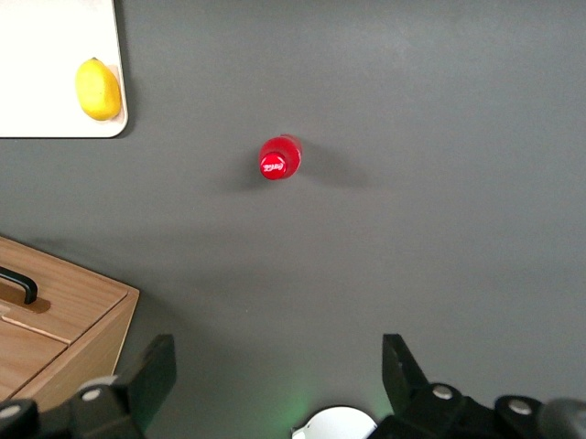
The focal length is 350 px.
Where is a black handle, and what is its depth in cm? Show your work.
Location: (9, 274)
Opposite edges: (7, 268), (35, 299)
Apparent size = √((35 - 7)² + (299 - 268)²) = 42 px
Real size ≈ 5.6 cm
Distance from the camera = focal length · real size / apparent size = 350 · 5.6 / 42 = 46.7 cm
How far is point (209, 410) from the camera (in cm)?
69.4
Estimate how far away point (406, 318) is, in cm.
63.0
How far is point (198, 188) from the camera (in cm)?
56.9
